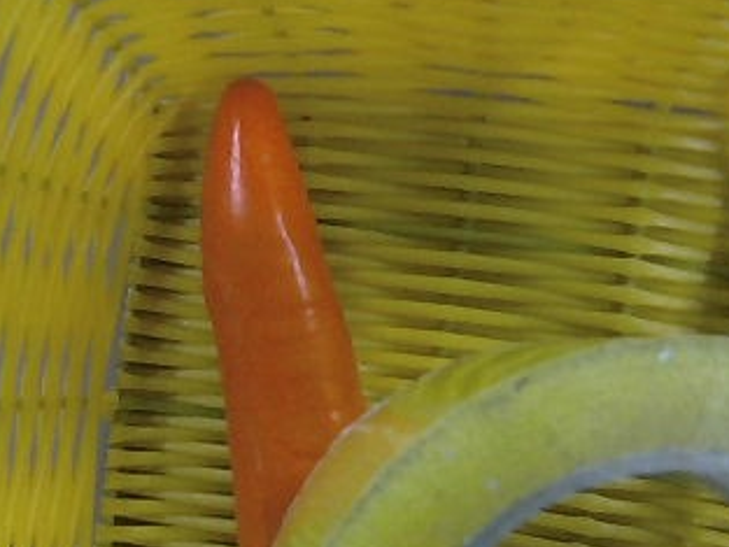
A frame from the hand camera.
<question>Looking at this photo, what's the depth of point (152,527)? Measure in centimetres.</question>
<answer>23.3</answer>
<question>Depth to point (669,247), please. Measure in centimetres.</question>
<answer>22.7</answer>
<question>How far away does point (210,201) sit from the point where this was shot? Measure in centimetres.</question>
<answer>21.8</answer>
<question>What's the camera's distance to point (166,75)? Measure in centimetres.</question>
<answer>22.5</answer>
